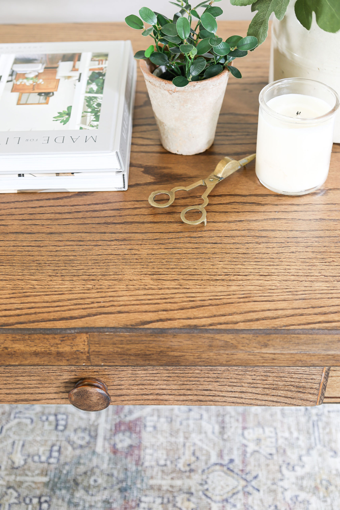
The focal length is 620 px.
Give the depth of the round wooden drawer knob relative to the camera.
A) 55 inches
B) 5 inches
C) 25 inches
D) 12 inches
C) 25 inches
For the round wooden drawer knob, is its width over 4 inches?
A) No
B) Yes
A) No
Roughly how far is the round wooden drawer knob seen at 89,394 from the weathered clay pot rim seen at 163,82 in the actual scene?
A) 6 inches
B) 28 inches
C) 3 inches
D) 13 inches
D) 13 inches
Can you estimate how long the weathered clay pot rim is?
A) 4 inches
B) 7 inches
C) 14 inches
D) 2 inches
A) 4 inches
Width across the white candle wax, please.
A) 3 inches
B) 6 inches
A) 3 inches
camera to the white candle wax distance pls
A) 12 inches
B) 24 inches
B) 24 inches
